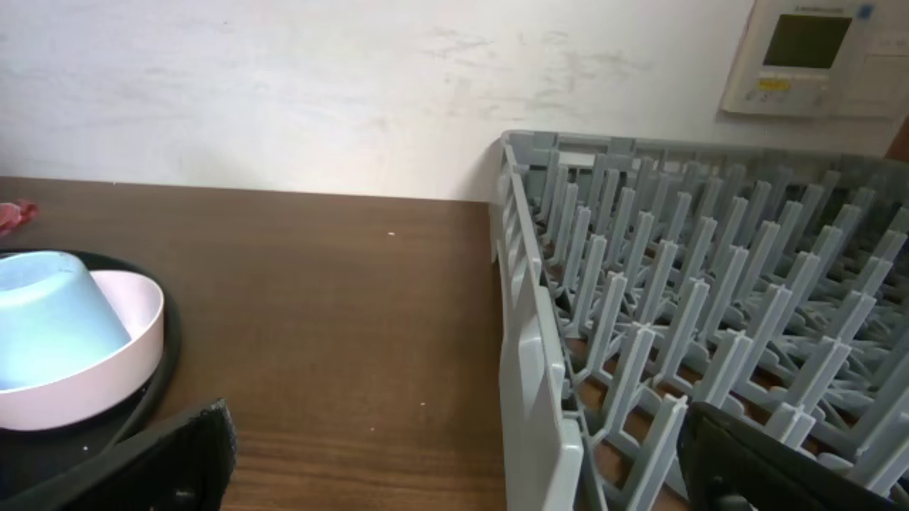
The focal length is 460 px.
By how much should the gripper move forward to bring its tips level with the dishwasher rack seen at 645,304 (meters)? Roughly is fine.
Approx. 0.25 meters.
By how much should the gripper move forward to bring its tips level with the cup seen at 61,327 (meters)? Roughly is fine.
Approx. 0.15 meters.
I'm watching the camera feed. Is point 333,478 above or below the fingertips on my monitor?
In the photo, point 333,478 is below the fingertips.
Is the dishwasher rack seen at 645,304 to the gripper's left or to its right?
right
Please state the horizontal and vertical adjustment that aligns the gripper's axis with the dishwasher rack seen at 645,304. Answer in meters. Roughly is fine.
It's 0.16 meters to the right and 0.12 meters down in the gripper's frame.
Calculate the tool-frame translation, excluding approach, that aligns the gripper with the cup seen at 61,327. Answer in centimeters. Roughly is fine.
The alignment correction needed for the cup seen at 61,327 in gripper coordinates is 23 centimeters to the left and 8 centimeters down.
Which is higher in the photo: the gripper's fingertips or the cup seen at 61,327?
The cup seen at 61,327 is higher in the photo.
